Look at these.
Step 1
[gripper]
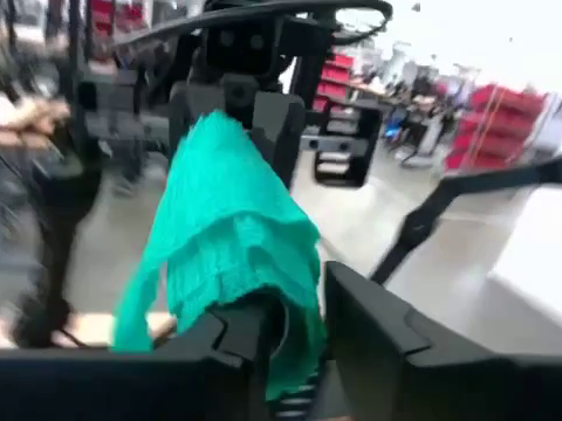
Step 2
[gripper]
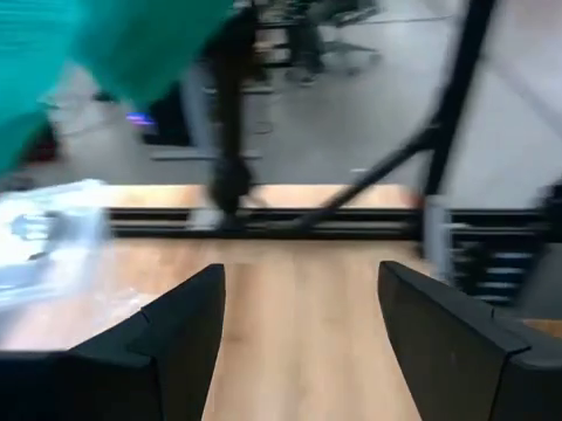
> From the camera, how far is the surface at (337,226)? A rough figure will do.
747 mm
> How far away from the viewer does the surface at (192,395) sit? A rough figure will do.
76 mm
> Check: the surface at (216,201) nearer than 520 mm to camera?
no
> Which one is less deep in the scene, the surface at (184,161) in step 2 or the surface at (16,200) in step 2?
the surface at (16,200) in step 2
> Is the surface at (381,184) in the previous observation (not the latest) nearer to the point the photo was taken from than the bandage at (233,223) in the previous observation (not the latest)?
no
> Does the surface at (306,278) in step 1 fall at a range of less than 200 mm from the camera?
yes
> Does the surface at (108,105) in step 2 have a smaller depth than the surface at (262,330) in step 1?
no
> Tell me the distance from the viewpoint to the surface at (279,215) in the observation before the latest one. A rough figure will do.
102 mm
